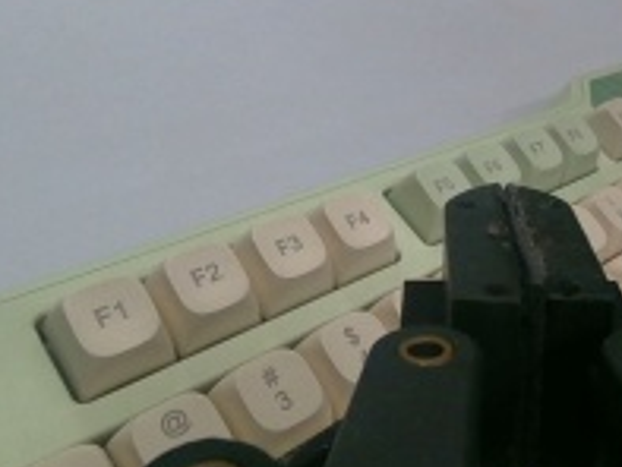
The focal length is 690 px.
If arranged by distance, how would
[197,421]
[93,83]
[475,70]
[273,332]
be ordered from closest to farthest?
1. [197,421]
2. [273,332]
3. [93,83]
4. [475,70]

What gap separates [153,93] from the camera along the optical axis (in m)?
0.240

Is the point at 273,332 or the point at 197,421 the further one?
the point at 273,332

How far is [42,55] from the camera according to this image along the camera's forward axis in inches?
9.62

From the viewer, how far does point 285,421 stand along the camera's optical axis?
125 millimetres

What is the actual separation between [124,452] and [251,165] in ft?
0.399

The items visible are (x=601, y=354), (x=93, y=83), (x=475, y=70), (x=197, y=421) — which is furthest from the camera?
(x=475, y=70)

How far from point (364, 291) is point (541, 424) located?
3.14 inches

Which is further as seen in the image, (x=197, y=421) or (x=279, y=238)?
(x=279, y=238)

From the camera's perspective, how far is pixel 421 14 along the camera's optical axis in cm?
31.9

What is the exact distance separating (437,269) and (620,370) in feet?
0.329

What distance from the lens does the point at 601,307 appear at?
72mm

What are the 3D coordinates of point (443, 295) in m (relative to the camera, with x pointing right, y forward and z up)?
(0.017, 0.088, -0.008)

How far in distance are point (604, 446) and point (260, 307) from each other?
85 mm

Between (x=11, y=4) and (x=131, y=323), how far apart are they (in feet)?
0.587

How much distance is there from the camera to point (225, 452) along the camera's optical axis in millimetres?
63

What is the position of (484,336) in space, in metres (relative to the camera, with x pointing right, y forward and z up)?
(0.020, 0.076, -0.012)

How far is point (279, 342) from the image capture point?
14.1cm

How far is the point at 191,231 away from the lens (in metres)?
0.199

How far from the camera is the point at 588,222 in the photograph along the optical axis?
17.6 cm

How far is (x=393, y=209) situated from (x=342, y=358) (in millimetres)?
53

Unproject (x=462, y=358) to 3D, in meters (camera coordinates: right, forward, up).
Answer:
(0.016, 0.069, -0.013)

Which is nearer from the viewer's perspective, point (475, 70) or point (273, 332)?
point (273, 332)
